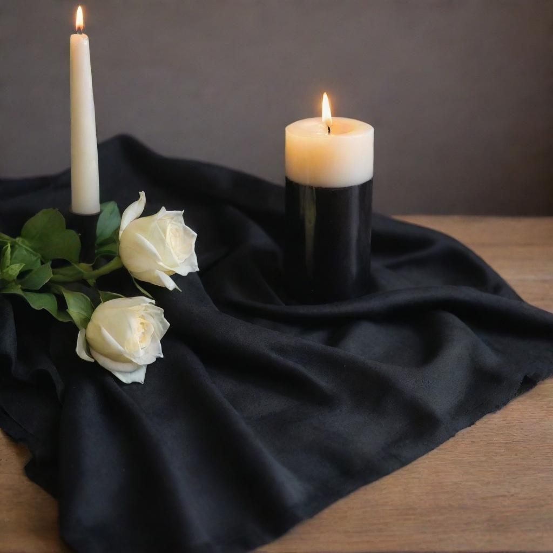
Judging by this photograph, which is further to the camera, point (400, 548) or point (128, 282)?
point (128, 282)

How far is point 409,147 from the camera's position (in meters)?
1.19

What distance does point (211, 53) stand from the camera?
3.62ft

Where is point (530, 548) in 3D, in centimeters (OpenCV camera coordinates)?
(19, 20, 53)

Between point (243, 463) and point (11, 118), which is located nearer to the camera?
point (243, 463)

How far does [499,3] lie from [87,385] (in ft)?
2.76

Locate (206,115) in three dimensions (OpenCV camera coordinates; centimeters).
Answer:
(-11, -26, 115)

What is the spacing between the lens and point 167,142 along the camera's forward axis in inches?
45.9

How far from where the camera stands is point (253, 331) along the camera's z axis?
726 millimetres

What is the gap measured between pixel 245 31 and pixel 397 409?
0.67 meters

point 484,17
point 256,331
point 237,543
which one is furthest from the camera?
point 484,17

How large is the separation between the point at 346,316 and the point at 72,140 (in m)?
0.35

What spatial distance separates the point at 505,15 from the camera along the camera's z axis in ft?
3.58

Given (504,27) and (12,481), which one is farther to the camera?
(504,27)

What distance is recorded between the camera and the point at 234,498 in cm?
56

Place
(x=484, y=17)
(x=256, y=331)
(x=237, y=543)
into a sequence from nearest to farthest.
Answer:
(x=237, y=543) → (x=256, y=331) → (x=484, y=17)

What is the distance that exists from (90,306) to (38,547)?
246 millimetres

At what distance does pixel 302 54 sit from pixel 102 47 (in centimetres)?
31

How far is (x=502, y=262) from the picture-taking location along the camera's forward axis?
39.4 inches

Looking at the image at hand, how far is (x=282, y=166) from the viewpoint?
1.20 meters

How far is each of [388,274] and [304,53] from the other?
0.41 meters

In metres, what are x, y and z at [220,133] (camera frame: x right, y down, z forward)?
(-0.09, -0.23, 1.16)

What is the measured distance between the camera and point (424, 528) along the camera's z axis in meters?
0.54
